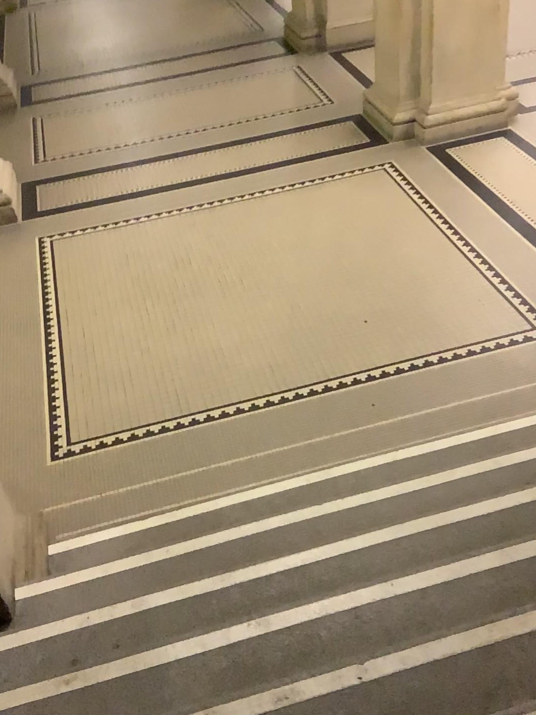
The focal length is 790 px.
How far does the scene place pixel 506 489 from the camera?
294 cm

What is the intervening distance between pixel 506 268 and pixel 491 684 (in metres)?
3.26

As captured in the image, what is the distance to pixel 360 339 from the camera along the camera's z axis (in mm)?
4423

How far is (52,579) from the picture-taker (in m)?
2.97

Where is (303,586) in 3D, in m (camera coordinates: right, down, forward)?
(0.12, 0.74, 2.58)

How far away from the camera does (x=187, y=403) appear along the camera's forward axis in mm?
4155

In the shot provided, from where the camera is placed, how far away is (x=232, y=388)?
13.8 ft

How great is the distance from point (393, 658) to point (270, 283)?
10.5ft

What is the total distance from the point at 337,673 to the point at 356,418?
198 cm

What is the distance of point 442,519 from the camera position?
9.24 feet

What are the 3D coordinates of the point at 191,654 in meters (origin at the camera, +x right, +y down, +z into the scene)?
(-0.22, 0.85, 2.29)

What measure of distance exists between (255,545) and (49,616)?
29.8 inches

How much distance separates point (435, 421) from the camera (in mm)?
3812

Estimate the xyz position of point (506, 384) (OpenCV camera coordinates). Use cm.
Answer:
(120, 14, 400)

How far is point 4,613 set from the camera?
276 centimetres

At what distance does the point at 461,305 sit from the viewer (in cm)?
456

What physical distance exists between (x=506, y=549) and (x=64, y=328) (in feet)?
10.3
